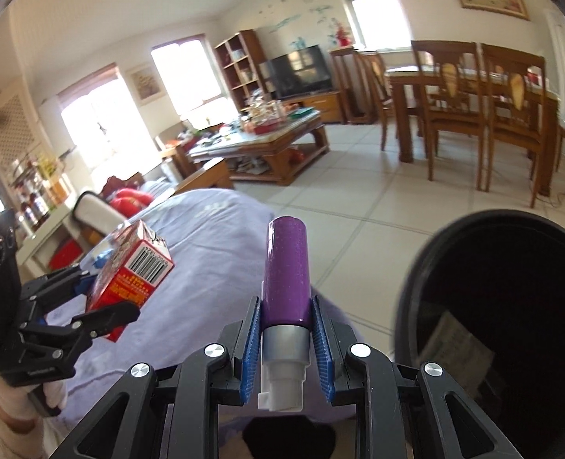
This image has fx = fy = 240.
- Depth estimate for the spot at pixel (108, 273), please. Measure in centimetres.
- 14.5 cm, roughly.
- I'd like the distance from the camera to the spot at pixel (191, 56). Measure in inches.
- Somewhere near 130.0 in.
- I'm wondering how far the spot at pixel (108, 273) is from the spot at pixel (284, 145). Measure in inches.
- Around 75.5 in, point to point.
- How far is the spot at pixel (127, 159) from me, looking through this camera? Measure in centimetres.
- Somewhere near 294.7 cm.
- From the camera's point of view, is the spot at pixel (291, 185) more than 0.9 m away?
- Yes.
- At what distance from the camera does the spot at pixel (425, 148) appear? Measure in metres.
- It's 1.766 m away.
